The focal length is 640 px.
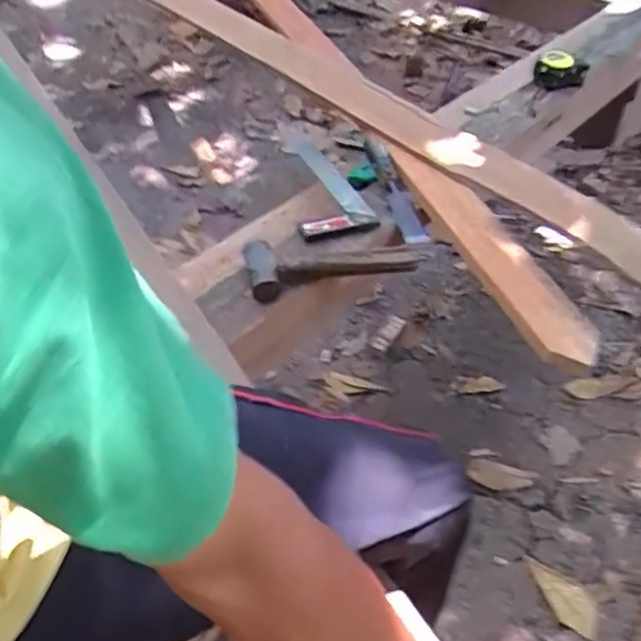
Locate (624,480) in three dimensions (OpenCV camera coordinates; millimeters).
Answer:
(561, 295, 1173)

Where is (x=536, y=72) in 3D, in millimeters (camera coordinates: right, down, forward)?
(439, -505, 1297)

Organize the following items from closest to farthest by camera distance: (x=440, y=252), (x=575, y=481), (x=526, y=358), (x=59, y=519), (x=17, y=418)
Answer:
(x=17, y=418), (x=59, y=519), (x=575, y=481), (x=526, y=358), (x=440, y=252)

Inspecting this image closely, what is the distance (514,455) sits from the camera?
1243mm

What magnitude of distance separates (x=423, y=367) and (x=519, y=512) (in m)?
0.373

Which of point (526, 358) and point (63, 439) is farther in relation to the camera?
point (526, 358)

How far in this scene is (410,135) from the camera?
42.44 inches

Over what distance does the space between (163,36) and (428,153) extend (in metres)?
1.971

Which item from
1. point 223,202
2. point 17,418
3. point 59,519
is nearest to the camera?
point 17,418

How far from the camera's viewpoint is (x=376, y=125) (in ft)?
3.751

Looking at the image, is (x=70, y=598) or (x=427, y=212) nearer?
(x=70, y=598)

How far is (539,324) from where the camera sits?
80.3 centimetres

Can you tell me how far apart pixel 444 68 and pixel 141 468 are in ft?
8.718

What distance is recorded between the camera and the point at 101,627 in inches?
17.77

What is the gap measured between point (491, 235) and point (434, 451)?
1.610 feet

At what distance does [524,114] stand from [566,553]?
31.08 inches

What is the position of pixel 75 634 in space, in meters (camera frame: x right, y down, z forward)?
(-0.172, 0.221, 0.447)

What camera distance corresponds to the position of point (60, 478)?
237 mm

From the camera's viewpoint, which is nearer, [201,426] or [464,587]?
[201,426]

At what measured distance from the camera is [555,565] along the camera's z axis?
42.51 inches

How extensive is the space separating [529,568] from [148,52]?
7.864ft

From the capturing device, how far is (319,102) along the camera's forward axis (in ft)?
7.041

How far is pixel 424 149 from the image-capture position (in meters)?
1.074
